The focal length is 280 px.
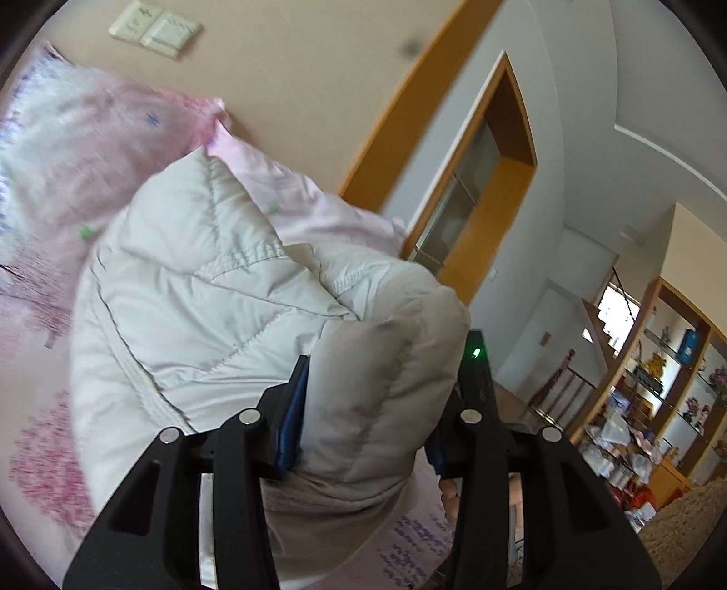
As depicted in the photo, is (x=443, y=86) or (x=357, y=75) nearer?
(x=357, y=75)

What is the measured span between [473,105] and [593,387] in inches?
179.50

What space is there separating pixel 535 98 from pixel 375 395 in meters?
2.55

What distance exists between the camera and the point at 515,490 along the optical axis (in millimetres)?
158

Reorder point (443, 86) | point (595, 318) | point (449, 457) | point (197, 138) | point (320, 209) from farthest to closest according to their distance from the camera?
point (595, 318) → point (443, 86) → point (320, 209) → point (197, 138) → point (449, 457)

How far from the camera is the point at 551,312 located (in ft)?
13.31

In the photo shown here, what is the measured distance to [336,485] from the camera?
0.248ft

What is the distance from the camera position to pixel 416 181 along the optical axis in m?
0.89

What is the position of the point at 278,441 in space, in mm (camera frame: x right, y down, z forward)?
(-24, 41, 70)

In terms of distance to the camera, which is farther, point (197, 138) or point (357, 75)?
point (357, 75)

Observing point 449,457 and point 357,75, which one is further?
point 357,75

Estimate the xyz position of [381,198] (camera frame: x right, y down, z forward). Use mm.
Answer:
(58, -305, 827)

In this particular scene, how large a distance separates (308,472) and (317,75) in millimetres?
705

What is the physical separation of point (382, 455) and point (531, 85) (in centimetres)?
247.5

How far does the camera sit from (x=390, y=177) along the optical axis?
803mm

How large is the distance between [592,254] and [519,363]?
2382 millimetres

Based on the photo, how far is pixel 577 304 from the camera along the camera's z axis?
3.80m

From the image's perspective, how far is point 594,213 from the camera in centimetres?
304.2

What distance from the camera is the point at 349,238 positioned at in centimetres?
59.8

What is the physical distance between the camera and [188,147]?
383 millimetres

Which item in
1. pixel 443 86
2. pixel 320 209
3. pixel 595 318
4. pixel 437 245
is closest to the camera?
pixel 320 209

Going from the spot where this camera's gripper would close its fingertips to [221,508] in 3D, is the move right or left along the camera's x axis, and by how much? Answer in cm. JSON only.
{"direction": "left", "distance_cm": 3.2}

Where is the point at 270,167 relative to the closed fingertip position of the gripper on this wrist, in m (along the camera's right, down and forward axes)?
(-0.165, -0.268, 0.313)

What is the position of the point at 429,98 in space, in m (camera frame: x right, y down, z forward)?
(0.214, -0.641, 0.719)

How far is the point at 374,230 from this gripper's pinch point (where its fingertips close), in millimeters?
560

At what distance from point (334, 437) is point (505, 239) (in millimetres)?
2208

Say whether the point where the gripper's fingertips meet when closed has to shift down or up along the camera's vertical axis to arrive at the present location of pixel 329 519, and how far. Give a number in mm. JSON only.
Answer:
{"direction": "down", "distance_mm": 46}
